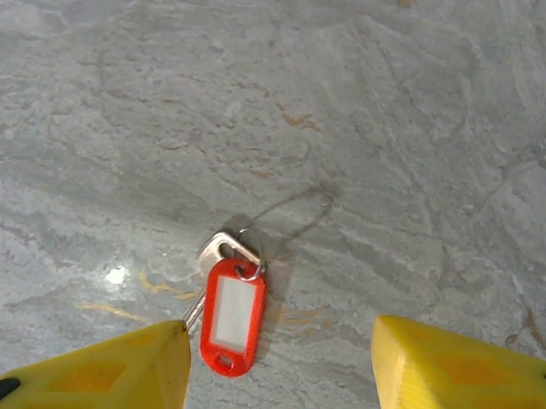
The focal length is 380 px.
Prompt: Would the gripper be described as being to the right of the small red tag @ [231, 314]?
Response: Yes

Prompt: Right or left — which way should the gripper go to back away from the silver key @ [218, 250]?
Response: right

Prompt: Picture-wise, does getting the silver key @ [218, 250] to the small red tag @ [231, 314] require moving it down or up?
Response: down

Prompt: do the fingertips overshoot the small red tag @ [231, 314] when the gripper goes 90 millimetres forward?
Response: Yes

